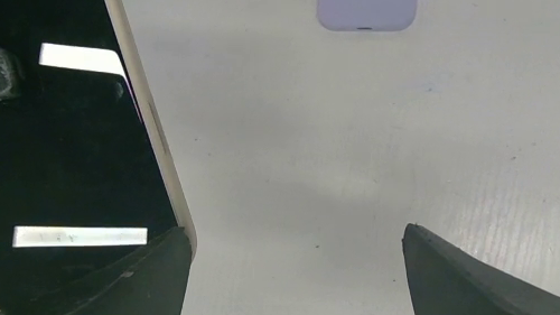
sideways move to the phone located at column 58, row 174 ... Left by 7.8 cm.
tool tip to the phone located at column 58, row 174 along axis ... 1.2 cm.
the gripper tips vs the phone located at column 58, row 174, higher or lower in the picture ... Lower.
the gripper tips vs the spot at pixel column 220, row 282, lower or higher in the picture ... Higher.
